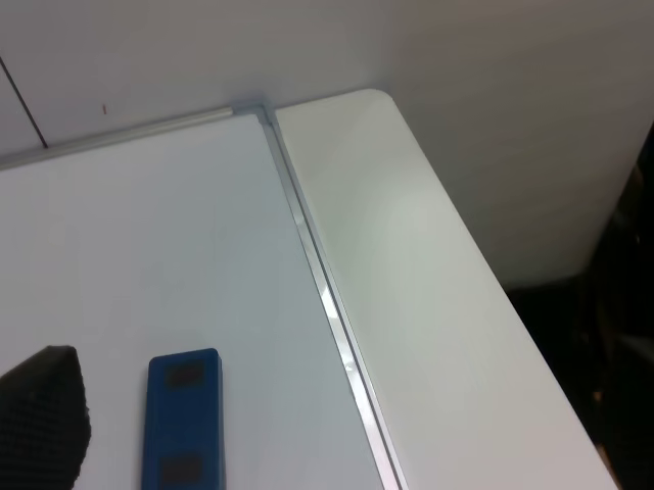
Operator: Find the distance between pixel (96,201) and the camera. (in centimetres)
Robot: I'd estimate 63.6 cm.
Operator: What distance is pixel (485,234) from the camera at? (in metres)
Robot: 1.073 m or so.
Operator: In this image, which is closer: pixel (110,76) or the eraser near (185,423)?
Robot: Closer: the eraser near (185,423)
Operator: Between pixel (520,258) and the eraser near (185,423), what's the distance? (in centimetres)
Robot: roughly 86.6 cm
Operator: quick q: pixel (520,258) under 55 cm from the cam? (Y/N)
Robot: N
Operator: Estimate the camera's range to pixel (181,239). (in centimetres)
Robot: I'd estimate 59.9 cm.
